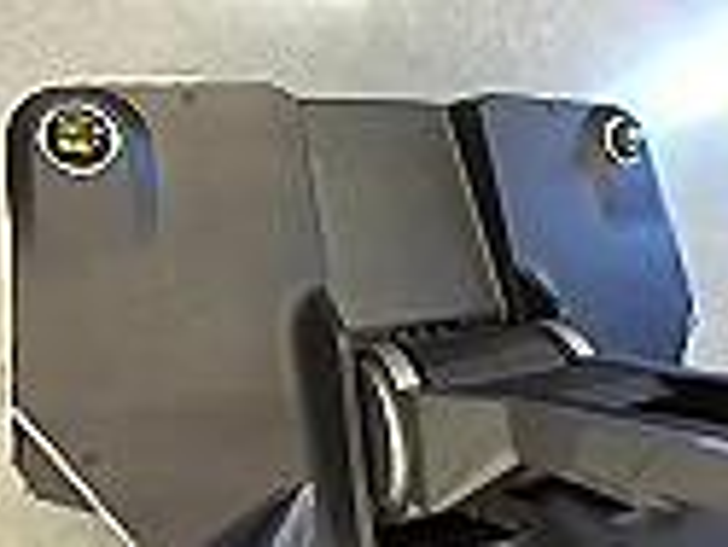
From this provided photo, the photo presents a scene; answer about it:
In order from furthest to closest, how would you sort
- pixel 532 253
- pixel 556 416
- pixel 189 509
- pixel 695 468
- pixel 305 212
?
pixel 532 253, pixel 305 212, pixel 189 509, pixel 556 416, pixel 695 468

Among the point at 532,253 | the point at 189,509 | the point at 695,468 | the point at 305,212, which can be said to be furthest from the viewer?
the point at 532,253

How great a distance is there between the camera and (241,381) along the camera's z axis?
407 mm

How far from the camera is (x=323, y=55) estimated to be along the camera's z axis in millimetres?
804

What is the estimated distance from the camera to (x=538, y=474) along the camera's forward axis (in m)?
0.282

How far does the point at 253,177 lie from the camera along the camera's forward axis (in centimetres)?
44.6

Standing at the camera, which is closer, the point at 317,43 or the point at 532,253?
the point at 532,253

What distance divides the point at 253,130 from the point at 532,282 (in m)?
0.295

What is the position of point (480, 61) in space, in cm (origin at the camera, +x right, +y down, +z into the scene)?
(19.9, -36.4, 89.6)

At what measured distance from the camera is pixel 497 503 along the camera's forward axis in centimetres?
30.9

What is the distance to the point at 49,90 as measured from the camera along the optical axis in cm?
40.5

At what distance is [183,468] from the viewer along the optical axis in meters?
0.387

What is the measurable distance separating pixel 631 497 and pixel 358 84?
29.09 inches

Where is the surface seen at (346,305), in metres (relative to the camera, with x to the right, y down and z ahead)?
(-0.015, 0.029, 0.477)

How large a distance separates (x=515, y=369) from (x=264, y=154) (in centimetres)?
27.0

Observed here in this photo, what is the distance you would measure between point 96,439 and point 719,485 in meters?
0.371

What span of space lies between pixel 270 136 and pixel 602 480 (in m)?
0.365

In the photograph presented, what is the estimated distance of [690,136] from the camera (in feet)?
3.481

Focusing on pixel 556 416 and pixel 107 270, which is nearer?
pixel 556 416

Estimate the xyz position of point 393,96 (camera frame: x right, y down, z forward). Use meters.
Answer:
(0.047, -0.284, 0.842)

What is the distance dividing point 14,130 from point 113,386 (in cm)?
20.0

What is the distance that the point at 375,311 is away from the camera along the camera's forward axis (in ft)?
1.587
